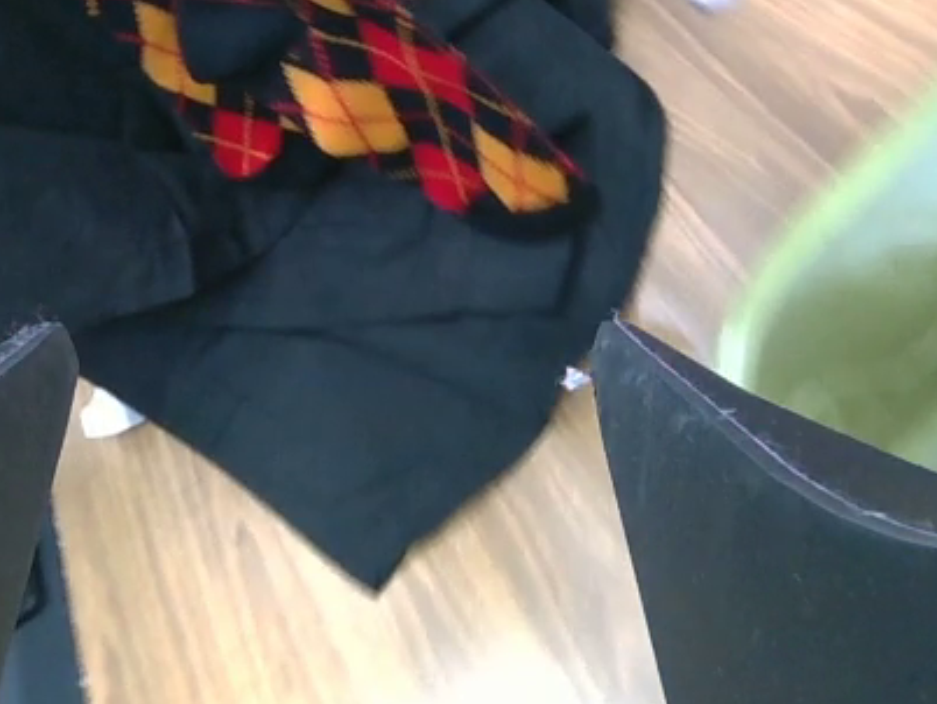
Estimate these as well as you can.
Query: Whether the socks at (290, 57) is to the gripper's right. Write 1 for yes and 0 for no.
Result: 0
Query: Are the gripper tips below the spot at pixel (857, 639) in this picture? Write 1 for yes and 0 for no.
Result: 0
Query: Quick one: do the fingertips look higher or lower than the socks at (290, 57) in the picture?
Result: lower
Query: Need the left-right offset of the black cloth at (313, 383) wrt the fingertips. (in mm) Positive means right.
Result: -20
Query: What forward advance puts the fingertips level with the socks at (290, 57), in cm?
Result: 16.8
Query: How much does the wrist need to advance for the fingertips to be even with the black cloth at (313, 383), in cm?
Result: 16.3
